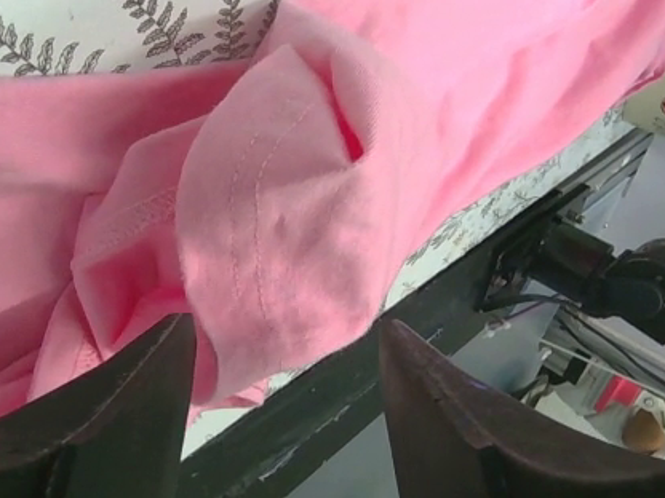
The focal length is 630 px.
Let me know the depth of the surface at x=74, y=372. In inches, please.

Roughly 7.3 in from the viewpoint.

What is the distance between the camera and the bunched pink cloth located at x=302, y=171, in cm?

It's 14.1 cm away.

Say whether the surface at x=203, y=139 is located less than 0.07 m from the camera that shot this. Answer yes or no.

No.

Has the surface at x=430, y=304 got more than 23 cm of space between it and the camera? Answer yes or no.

Yes.

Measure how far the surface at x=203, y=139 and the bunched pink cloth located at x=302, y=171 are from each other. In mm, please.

Looks like 26 mm.

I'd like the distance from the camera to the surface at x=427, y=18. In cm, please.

Estimated at 24.7 cm.

